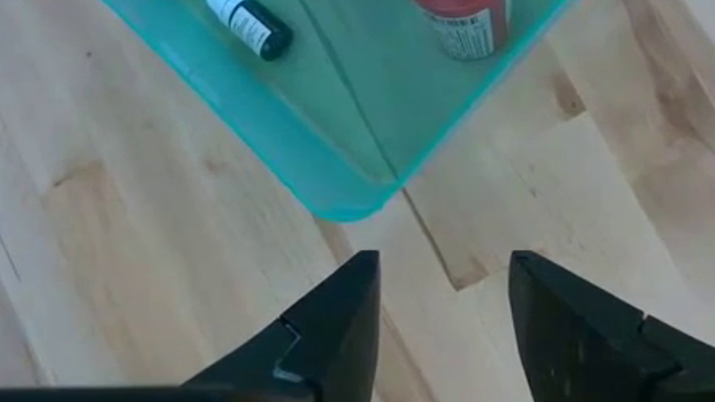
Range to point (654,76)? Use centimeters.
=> around 20.7 cm
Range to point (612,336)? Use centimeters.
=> around 6.9 cm
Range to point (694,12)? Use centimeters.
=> around 20.1 cm
